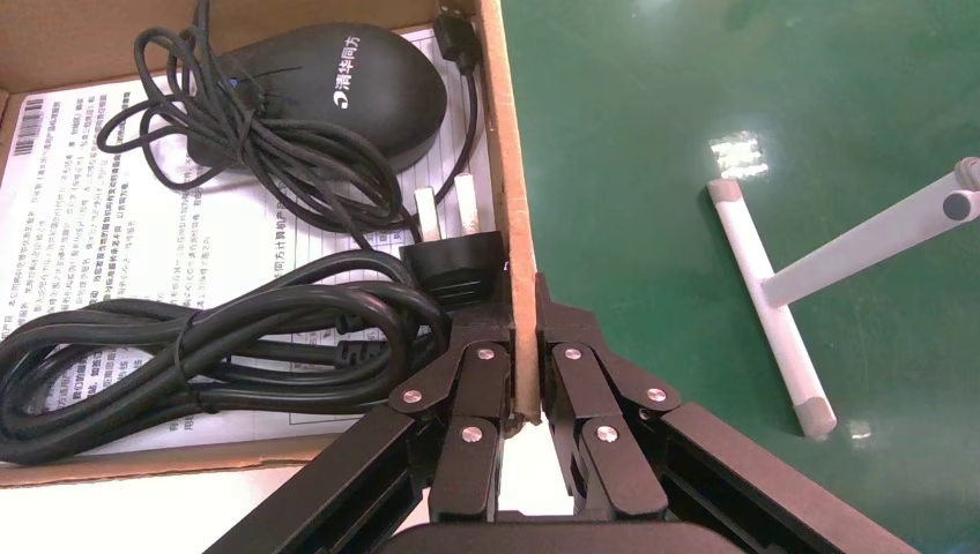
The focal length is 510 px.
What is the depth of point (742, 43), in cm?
132.4
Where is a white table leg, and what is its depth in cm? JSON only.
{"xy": [774, 322], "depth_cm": 107.0}
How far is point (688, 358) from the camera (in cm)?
107.8
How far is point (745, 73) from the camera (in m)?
1.298
